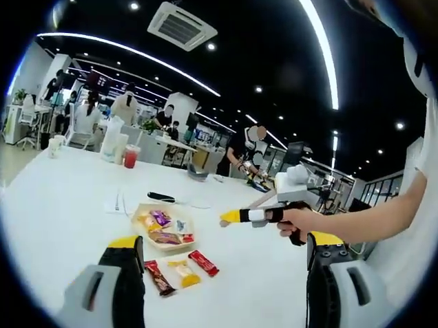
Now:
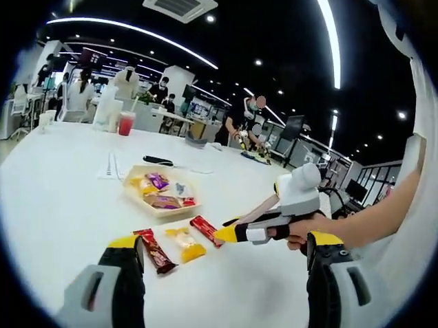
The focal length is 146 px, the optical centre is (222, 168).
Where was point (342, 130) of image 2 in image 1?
[343, 150]
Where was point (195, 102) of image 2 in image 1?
[199, 129]
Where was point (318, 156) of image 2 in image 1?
[321, 177]
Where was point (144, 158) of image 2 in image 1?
[148, 194]
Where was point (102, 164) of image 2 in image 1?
[110, 198]
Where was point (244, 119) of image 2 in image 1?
[245, 149]
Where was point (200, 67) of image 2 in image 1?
[203, 94]
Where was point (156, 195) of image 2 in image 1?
[160, 232]
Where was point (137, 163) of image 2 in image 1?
[142, 201]
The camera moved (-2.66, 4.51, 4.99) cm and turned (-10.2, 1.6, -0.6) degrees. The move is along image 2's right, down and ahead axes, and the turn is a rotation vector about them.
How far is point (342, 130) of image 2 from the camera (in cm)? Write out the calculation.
In image 1: (343, 150)
Lens distortion: too large to triangulate
Depth ~ 387.0 cm
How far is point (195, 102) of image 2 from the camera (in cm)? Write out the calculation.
In image 1: (199, 129)
Lens distortion: too large to triangulate
Depth ~ 513.9 cm
